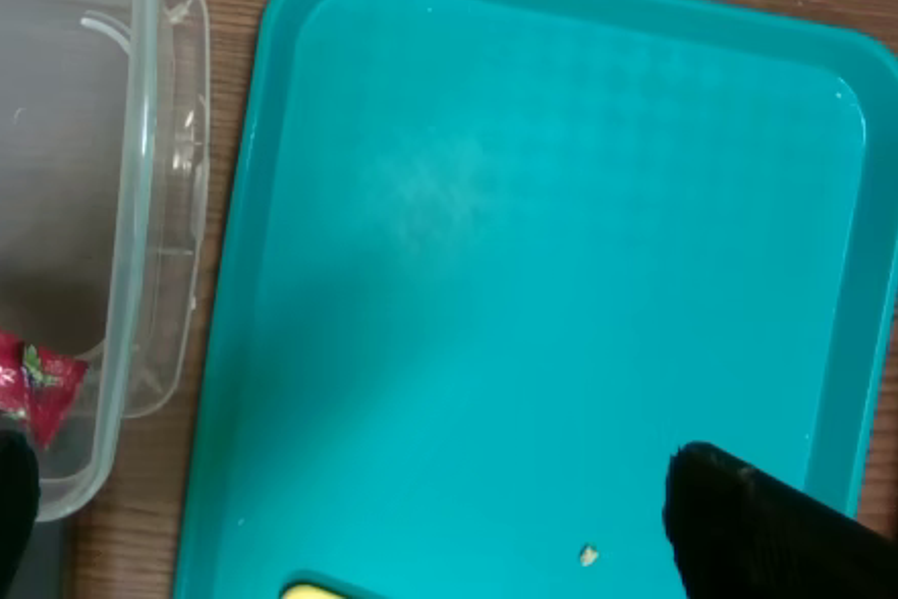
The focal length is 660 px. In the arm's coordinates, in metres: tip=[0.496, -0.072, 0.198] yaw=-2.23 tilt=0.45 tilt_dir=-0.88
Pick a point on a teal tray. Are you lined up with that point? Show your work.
Teal tray: pixel (556, 233)
Spot straight below the gripper: (303, 303)
Offset right in the image ≈ 0.114 m
Offset up in the image ≈ 0.033 m
Image right, in the arm's axes = (cos(yaw), sin(yaw)) = (cos(-2.23), sin(-2.23)) = (-0.612, -0.790)
Image up, in the arm's axes = (-sin(yaw), cos(yaw)) = (0.790, -0.612)
Move = offset right × image right + offset up × image up = 0.114 × (-0.612, -0.790) + 0.033 × (0.790, -0.612) = (-0.044, -0.110) m
Target = tip + move = (0.496, -0.072) + (-0.044, -0.110) = (0.452, -0.182) m
Distance to move = √((-0.044)² + (-0.110)²) = 0.118 m
Lined up (within 0.02 m)? 0.118 ≥ 0.02, so no
